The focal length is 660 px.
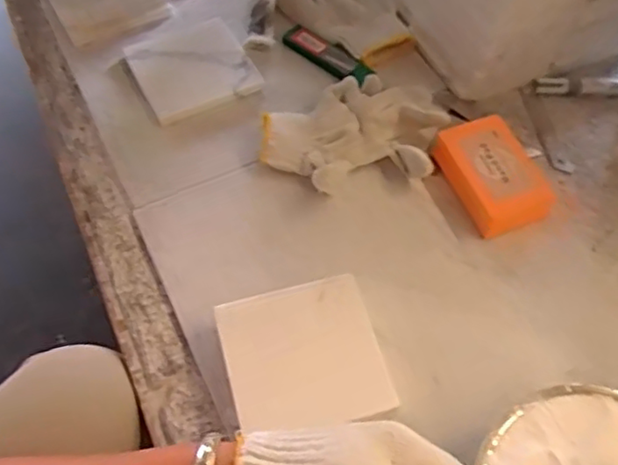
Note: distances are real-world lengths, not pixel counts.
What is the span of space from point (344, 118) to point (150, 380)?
0.868ft

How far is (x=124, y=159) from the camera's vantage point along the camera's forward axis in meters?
0.574

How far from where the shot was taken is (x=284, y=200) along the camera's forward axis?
542 mm

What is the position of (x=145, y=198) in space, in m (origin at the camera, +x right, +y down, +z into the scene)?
(-0.135, -0.028, 0.548)

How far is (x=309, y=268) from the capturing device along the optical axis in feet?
1.637

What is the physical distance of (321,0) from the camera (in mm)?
658

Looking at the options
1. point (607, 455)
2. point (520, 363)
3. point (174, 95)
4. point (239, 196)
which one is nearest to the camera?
point (607, 455)

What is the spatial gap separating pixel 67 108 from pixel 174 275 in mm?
227

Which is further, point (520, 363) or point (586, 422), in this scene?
point (520, 363)

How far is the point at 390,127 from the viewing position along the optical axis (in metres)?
0.556

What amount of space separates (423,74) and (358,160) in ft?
0.409

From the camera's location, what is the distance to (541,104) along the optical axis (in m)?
0.611

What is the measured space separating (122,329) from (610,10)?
0.504 m

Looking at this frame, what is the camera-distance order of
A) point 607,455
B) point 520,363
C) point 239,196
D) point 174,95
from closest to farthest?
1. point 607,455
2. point 520,363
3. point 239,196
4. point 174,95

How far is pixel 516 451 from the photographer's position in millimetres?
395

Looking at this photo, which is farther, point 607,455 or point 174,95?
point 174,95

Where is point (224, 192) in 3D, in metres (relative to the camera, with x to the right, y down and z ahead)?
(-0.070, -0.033, 0.547)

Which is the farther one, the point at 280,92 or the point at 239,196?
the point at 280,92

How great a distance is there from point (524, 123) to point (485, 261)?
170mm

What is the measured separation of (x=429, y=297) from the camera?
19.02 inches

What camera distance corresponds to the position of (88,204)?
55.8 centimetres

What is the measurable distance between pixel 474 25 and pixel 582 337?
28.4 centimetres

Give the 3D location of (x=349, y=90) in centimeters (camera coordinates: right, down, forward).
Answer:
(3.6, -12.6, 58.1)
